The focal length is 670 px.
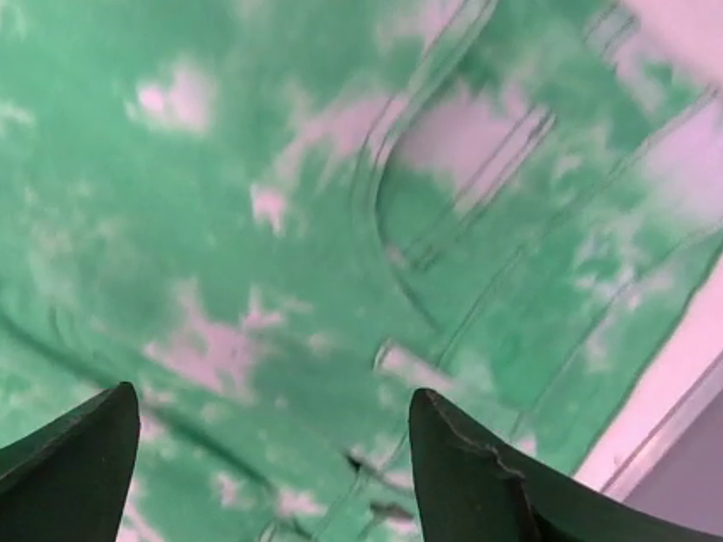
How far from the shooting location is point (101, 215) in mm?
226

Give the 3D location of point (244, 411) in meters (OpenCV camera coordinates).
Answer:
(-0.045, 0.054, 0.252)

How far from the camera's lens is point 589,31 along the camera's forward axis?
224mm

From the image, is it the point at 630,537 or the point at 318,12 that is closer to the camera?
the point at 630,537

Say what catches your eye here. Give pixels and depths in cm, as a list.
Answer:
- trousers (266, 167): 22.5 cm

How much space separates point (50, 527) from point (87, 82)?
0.170 meters

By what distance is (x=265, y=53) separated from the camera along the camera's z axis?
0.217 m

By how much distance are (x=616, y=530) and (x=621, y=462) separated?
0.754ft

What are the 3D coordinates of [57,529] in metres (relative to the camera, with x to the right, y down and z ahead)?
(-0.045, 0.039, 0.093)

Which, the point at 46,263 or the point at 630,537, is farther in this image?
the point at 46,263

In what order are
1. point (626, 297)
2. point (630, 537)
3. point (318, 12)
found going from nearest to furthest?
1. point (630, 537)
2. point (318, 12)
3. point (626, 297)

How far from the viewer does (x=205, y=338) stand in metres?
0.239

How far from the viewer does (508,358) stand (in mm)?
259

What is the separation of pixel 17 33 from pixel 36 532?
187 mm

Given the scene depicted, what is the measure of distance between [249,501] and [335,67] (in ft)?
0.563

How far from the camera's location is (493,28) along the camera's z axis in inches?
8.71

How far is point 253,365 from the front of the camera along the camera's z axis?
0.244 m

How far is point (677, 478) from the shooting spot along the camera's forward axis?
28.5 cm
